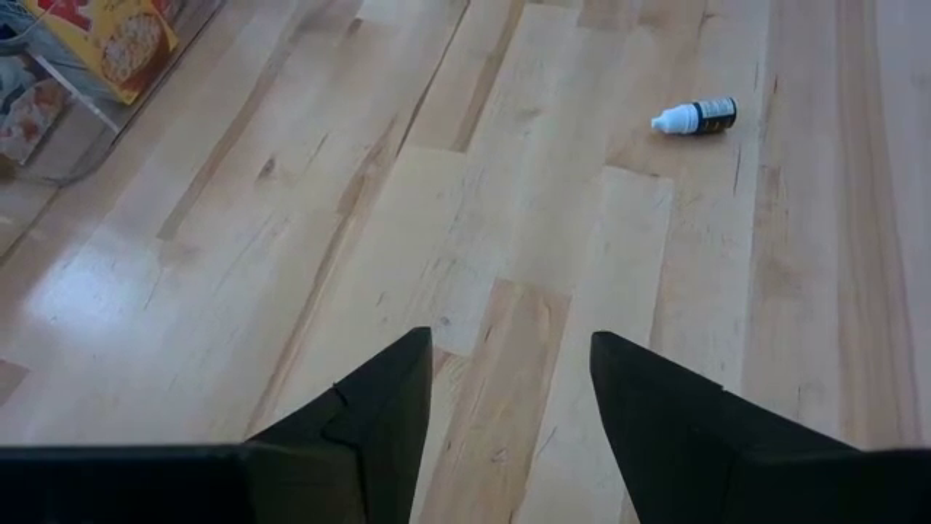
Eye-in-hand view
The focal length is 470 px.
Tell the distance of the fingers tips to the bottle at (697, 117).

I estimate 24.3 centimeters.

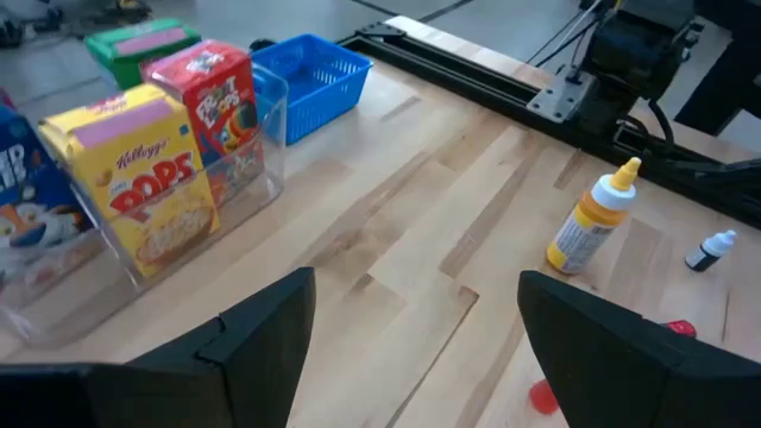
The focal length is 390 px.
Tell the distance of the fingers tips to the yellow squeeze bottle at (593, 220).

I estimate 25.1 centimeters.

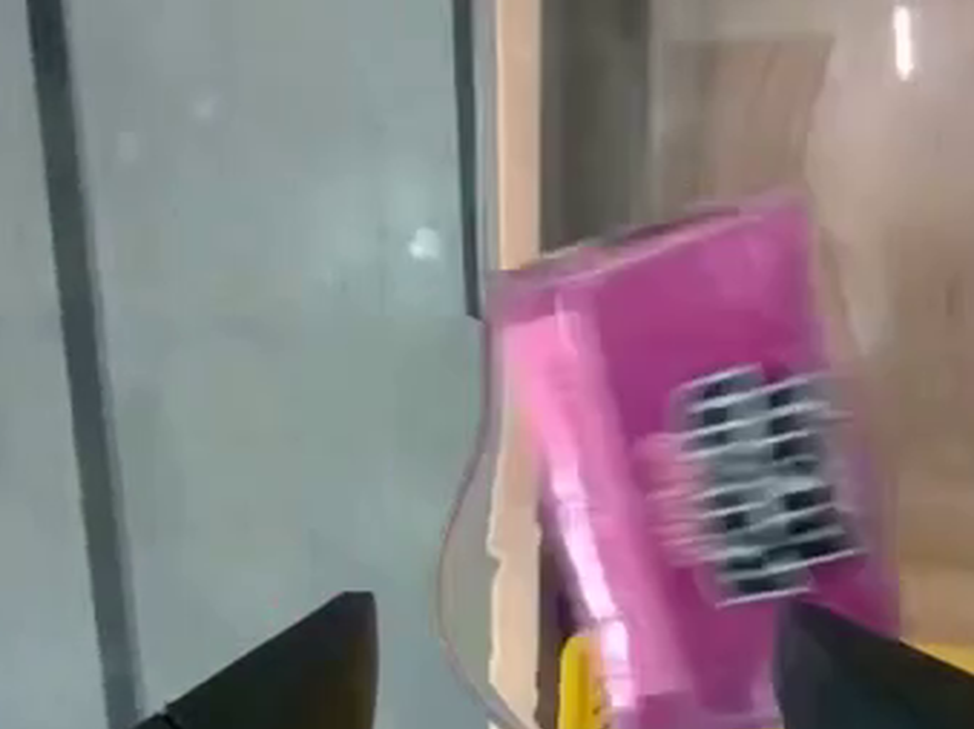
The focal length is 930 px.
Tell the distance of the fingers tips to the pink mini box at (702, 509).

I estimate 2.7 centimeters.

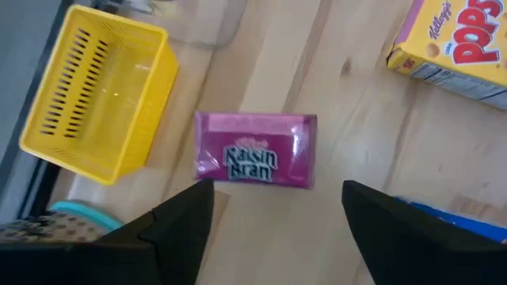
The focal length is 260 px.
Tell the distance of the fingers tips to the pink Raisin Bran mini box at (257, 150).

I estimate 3.7 centimeters.

